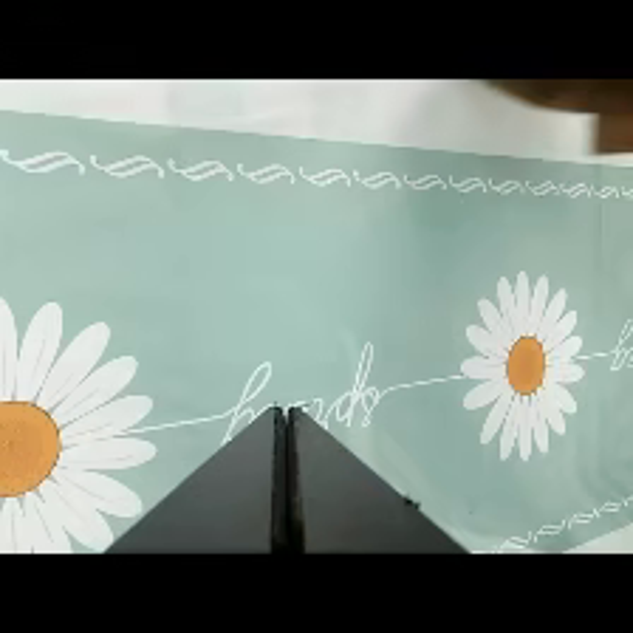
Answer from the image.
Operator: How much distance separates the camera from the surface at (241, 134)? Roughly is fine.
Robot: 0.32 m.
Operator: Camera distance of the surface at (261, 199)? Roughly is fine.
Robot: 0.32 m.
Operator: Give an estimate of the distance between the surface at (35, 467) and the surface at (419, 162). Roughly is fine.
Robot: 0.25 m.
Operator: Tell me how far into the scene the surface at (35, 467) sits, measured from the camera. Roughly is fine.
Robot: 0.27 m.
